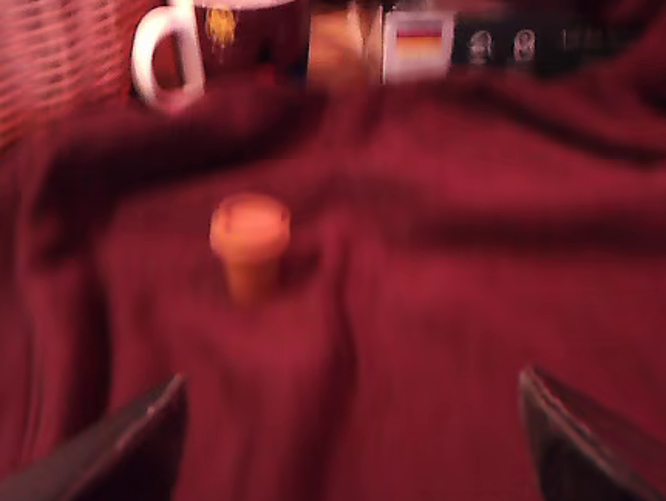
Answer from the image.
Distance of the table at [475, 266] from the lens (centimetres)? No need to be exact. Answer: 30 centimetres
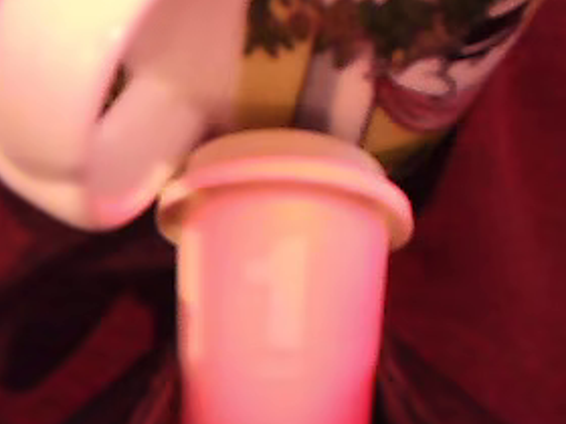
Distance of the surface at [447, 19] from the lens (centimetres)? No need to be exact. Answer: 11 centimetres
